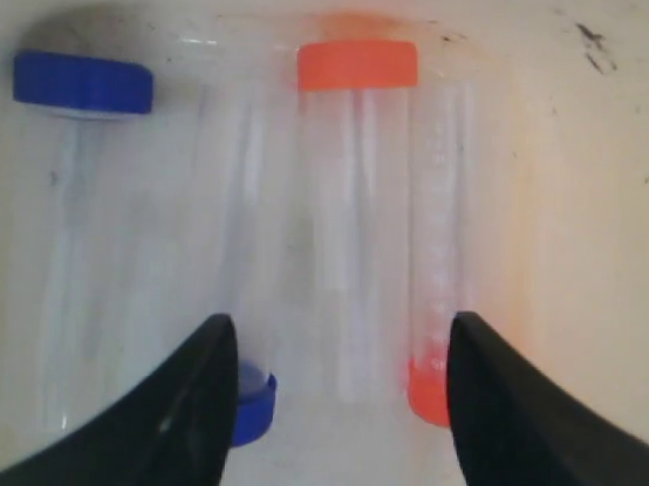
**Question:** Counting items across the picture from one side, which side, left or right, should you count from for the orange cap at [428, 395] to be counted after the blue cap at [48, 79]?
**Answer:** left

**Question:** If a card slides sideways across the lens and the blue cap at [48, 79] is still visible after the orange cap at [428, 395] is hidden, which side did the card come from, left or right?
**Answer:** right

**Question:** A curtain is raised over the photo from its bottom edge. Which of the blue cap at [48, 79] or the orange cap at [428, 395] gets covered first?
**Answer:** the orange cap

